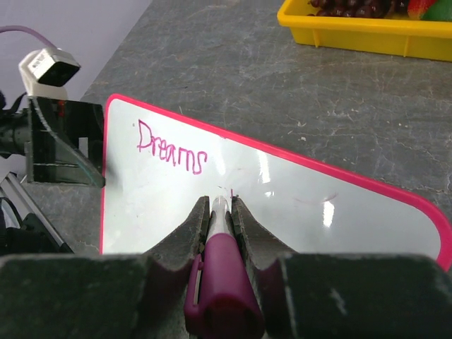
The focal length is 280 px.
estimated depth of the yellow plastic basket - 336 millimetres
